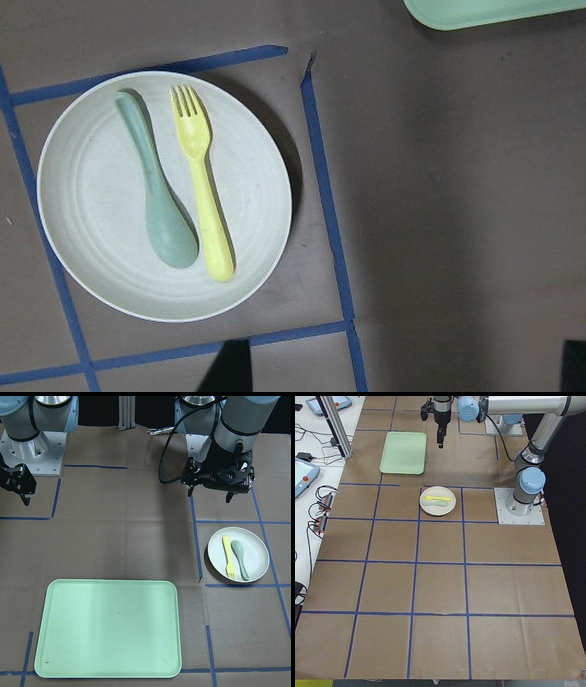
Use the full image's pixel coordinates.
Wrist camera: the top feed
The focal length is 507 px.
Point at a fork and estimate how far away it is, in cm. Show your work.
Location: (203, 183)
Endpoints: (184, 85), (224, 281)
Size in pixels = √((224 - 184)² + (281 - 85)²) = 200 px
Actual size ≈ 16.4 cm
Depth = focal length · actual size / size in pixels = 507 · 16.4 / 200 = 41.6 cm
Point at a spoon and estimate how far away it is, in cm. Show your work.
Location: (158, 200)
Endpoints: (124, 91), (183, 268)
Size in pixels = √((183 - 124)² + (268 - 91)²) = 187 px
Actual size ≈ 15.4 cm
Depth = focal length · actual size / size in pixels = 507 · 15.4 / 187 = 41.8 cm
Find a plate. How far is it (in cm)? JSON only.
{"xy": [89, 200], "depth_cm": 42.7}
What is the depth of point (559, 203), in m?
0.427
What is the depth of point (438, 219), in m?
0.431
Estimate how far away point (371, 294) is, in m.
0.444
